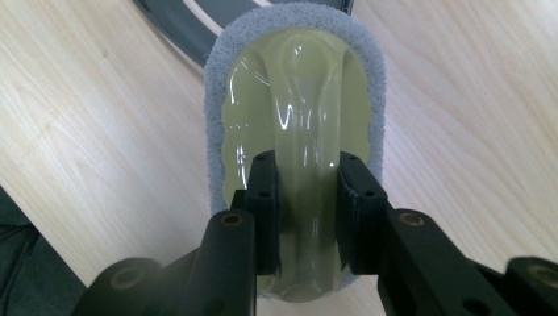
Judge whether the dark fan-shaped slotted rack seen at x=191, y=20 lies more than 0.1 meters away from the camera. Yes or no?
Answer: yes
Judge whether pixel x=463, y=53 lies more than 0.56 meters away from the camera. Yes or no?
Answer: no
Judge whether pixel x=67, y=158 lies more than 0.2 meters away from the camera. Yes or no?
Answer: yes
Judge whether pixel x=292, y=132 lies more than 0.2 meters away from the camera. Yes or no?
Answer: no
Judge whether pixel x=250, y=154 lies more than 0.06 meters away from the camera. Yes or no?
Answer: yes
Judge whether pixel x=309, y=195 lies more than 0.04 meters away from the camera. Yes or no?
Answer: yes
